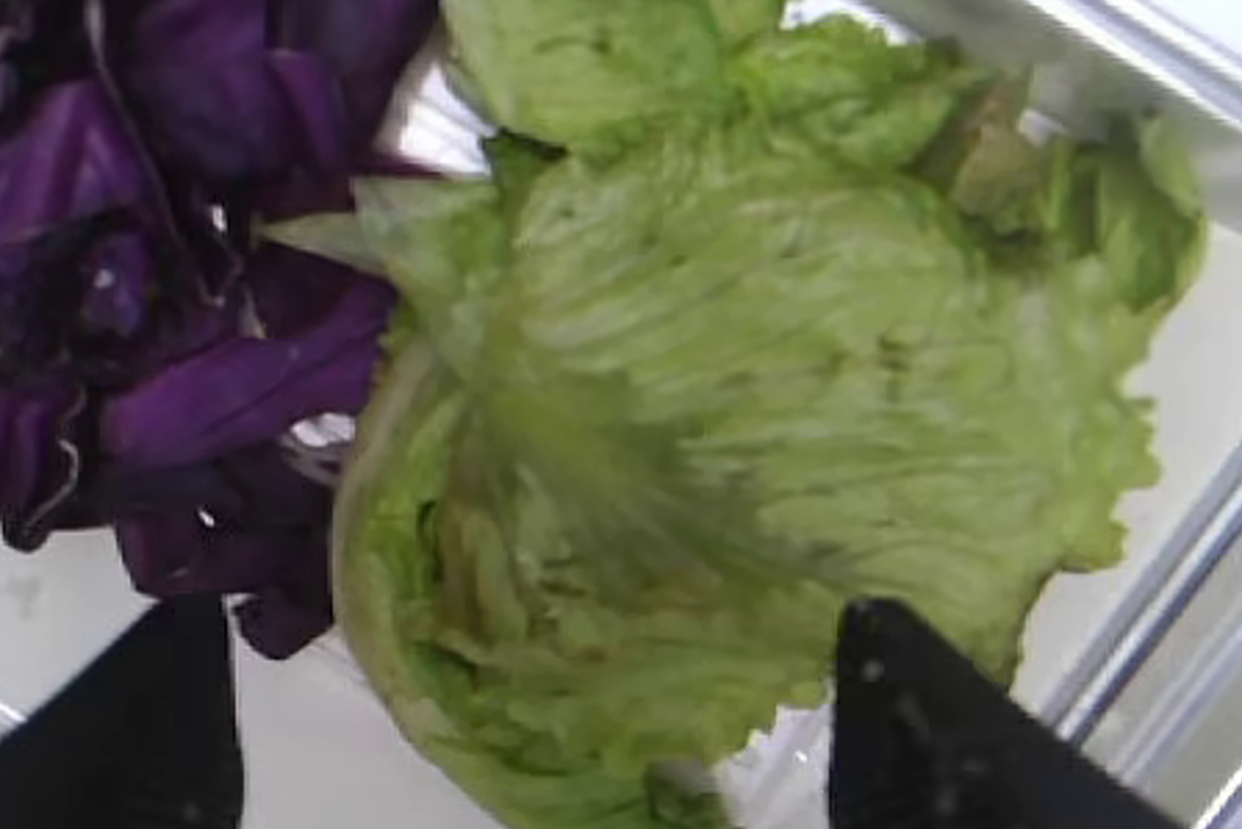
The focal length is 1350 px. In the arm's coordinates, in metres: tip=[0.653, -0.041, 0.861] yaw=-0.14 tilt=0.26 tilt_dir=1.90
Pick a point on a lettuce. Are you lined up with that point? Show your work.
Lettuce: pixel (752, 428)
Going straight down, the gripper lands at: (574, 558)
Gap right in the image: about 0.020 m
Gap up in the image: about 0.017 m
Image right, in the arm's axes = (cos(yaw), sin(yaw)) = (cos(-0.14), sin(-0.14)) = (0.990, -0.140)
Image up, in the arm's axes = (-sin(yaw), cos(yaw)) = (0.140, 0.990)
Move = gap right * image right + gap up * image up = 0.020 * (0.990, -0.140) + 0.017 * (0.140, 0.990) = (0.022, 0.014) m
Target = tip + move = (0.653, -0.041) + (0.022, 0.014) = (0.675, -0.027) m
Length of the move = sqrt(0.022^2 + 0.014^2) = 0.026 m
Lined up (within 0.02 m)? 0.026 >= 0.02, so no
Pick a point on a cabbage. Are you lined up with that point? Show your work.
Cabbage: pixel (31, 123)
Going straight down, the gripper lands at: (574, 558)
Gap right in the image: about -0.071 m
Gap up in the image: about 0.051 m
Image right, in the arm's axes = (cos(yaw), sin(yaw)) = (cos(-0.14), sin(-0.14)) = (0.990, -0.140)
Image up, in the arm's axes = (-sin(yaw), cos(yaw)) = (0.140, 0.990)
Move = gap right * image right + gap up * image up = -0.071 * (0.990, -0.140) + 0.051 * (0.140, 0.990) = (-0.063, 0.060) m
Target = tip + move = (0.653, -0.041) + (-0.063, 0.060) = (0.590, 0.019) m
Length of the move = sqrt((-0.063)^2 + 0.060^2) = 0.087 m
Lined up (within 0.02 m)? 0.087 >= 0.02, so no
